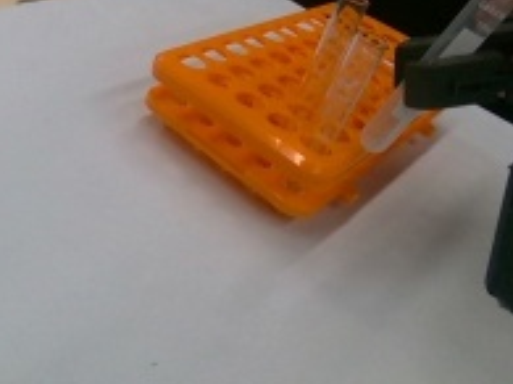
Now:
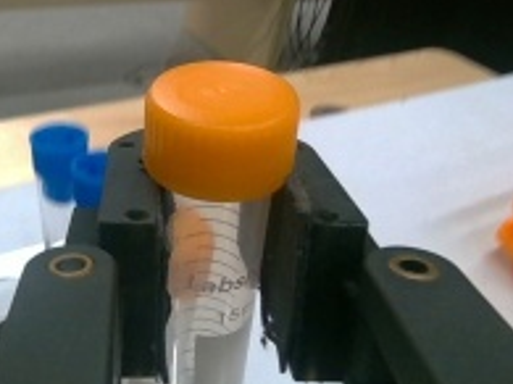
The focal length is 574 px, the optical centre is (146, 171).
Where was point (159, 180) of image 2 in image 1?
moved
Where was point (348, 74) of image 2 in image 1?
out of view
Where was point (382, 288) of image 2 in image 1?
on the gripper
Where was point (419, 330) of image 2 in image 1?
on the gripper
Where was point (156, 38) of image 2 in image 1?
out of view
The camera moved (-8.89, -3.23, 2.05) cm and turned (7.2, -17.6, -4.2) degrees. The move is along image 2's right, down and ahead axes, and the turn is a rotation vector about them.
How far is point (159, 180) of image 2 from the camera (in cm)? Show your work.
Same point in image 1: it moved, so can't triangulate
Estimated depth ≈ 9.0 cm
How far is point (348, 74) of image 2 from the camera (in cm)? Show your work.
Same point in image 1: out of view, so can't triangulate
Estimated depth ≈ 57.1 cm
